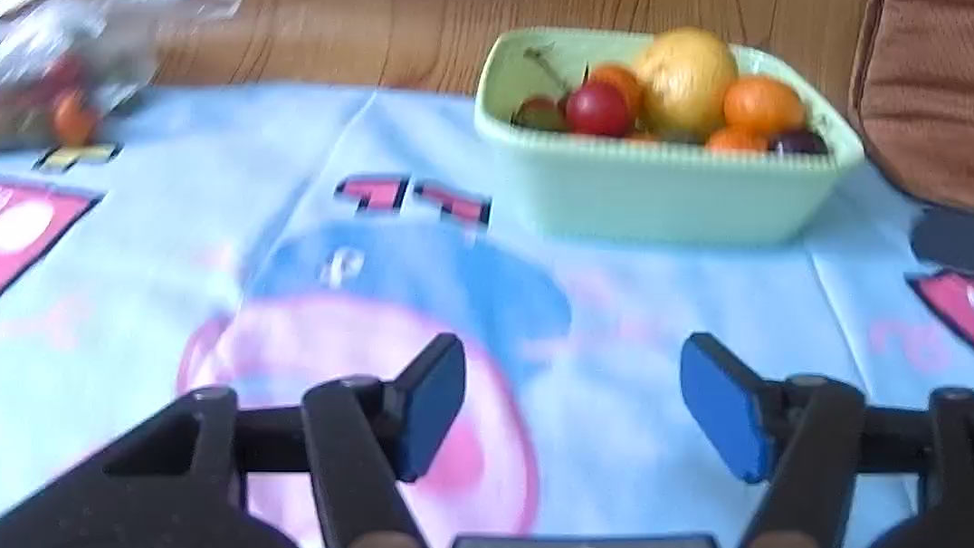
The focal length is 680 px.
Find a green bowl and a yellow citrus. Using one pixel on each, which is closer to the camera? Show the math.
Green bowl: pixel (663, 193), depth ≈ 26.8 cm
Yellow citrus: pixel (685, 77), depth ≈ 35.4 cm
Compare the depths: 26.8 < 35.4
Closer: green bowl
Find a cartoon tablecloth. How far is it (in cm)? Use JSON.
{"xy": [222, 256], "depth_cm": 25.8}
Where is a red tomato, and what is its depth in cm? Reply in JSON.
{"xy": [596, 107], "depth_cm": 32.0}
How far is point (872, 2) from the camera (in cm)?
42.9
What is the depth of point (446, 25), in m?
0.45
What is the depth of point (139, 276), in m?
0.24
